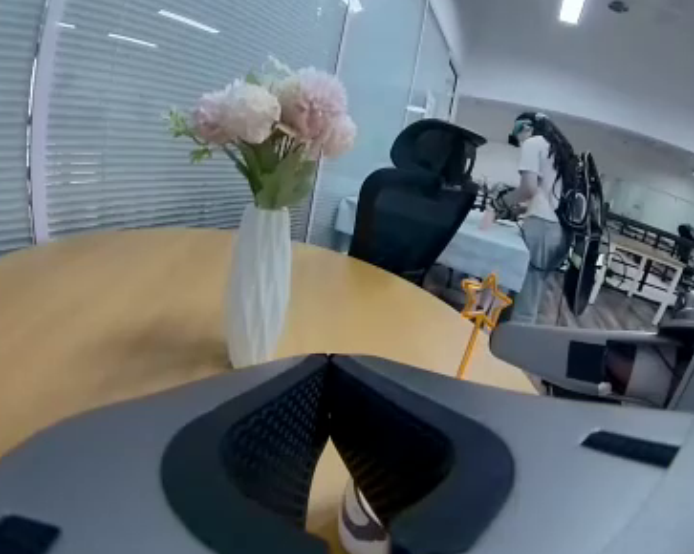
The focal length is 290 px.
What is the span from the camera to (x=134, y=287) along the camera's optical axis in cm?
44.9

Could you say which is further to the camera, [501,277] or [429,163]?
[501,277]

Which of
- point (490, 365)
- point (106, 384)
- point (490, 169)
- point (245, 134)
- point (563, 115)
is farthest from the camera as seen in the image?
point (490, 169)

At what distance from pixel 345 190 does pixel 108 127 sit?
1.27m

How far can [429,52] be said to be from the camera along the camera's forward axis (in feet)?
6.60

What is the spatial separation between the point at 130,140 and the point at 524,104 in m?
4.43

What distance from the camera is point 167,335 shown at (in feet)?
1.24

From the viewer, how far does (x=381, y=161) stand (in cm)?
192.8

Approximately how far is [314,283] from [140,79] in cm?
65.7

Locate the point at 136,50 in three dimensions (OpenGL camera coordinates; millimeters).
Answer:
(-506, 510, -448)

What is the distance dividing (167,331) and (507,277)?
1386 millimetres

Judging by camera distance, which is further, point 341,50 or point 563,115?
point 563,115

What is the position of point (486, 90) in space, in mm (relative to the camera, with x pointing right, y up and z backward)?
(2030, 2538, -3298)

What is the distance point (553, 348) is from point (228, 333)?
307 mm

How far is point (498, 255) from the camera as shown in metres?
1.31

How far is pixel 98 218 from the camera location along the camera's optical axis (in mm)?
574

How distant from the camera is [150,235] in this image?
25.42 inches

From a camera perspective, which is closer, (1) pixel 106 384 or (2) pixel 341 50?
(1) pixel 106 384

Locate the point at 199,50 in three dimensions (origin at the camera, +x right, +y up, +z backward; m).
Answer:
(-0.410, 0.604, -0.578)

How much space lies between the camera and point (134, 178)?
61.2 centimetres

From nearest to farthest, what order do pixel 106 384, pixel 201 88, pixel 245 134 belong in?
pixel 245 134 < pixel 106 384 < pixel 201 88

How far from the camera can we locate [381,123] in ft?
5.56

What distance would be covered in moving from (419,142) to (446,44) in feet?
9.18
